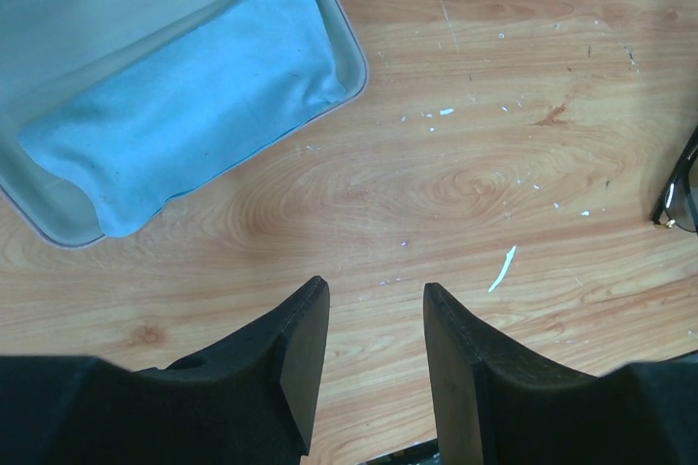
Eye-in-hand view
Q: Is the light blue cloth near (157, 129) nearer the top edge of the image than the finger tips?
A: Yes.
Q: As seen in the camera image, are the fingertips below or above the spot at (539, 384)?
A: Above.
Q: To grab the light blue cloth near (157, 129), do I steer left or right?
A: Left.
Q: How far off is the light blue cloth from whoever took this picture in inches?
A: Approximately 7.2 in.
